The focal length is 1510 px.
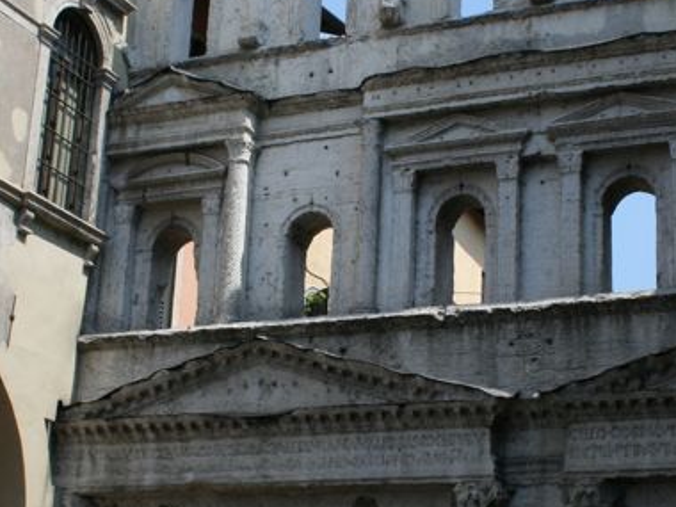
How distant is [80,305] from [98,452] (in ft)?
6.28

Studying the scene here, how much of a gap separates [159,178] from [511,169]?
4.46m

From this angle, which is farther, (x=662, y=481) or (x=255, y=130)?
(x=255, y=130)

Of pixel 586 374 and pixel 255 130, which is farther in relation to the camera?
pixel 255 130

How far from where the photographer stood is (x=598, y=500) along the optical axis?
14.5 metres

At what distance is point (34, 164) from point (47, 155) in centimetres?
55

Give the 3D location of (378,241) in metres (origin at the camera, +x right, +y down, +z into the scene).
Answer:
(0.45, -0.14, 17.05)

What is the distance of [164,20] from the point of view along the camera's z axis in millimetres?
19464

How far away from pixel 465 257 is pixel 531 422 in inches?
592

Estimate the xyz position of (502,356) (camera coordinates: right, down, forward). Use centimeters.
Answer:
(171, 108, 1567)

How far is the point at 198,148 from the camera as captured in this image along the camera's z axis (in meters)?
18.3

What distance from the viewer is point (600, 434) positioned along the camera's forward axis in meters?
14.7

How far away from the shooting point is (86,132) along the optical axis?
60.8 feet

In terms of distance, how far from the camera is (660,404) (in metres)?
14.5

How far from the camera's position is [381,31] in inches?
707

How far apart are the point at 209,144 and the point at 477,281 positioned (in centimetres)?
1278

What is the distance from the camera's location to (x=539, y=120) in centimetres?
1666

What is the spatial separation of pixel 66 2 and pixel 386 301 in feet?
17.6

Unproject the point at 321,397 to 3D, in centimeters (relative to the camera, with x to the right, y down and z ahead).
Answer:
(-18, 154, 1608)

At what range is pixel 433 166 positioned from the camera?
675 inches
